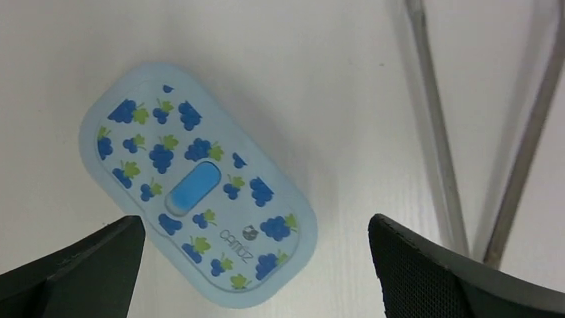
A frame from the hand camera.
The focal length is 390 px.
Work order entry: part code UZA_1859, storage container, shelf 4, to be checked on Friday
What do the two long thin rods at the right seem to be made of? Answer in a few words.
Metal, by the look
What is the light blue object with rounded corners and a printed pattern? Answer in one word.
Box
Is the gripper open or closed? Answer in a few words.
It is open
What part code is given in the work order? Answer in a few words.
UZA_1859
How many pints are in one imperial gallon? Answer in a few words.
Eight pints
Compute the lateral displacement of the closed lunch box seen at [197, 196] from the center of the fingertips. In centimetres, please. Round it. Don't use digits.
Left by four centimetres.
